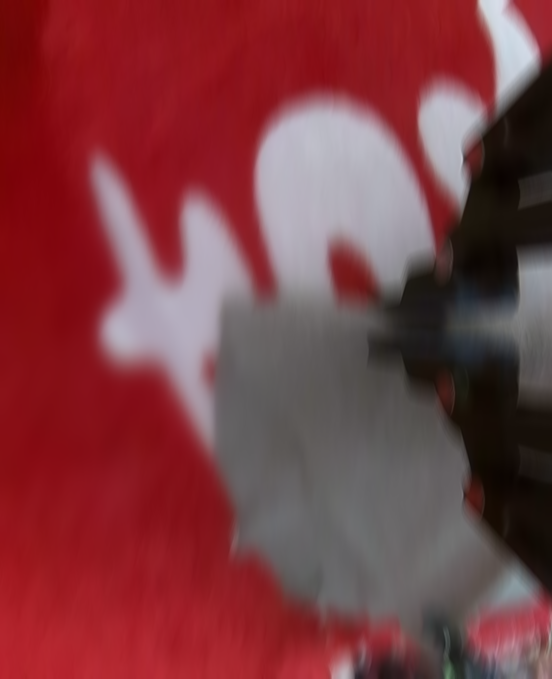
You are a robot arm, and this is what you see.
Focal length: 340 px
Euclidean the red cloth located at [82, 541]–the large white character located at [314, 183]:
20.5cm.
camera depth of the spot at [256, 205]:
13.1cm.
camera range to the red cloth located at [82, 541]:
13.3cm.
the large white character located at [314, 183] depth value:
12.2cm.
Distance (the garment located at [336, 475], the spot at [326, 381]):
6.5cm.
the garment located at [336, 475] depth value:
17.9cm.
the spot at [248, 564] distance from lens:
23.4cm.
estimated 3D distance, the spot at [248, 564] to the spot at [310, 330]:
21.2cm.
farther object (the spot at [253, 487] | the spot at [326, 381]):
The spot at [253, 487].
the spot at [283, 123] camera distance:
11.5cm.
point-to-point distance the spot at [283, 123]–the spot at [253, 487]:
20.0cm.
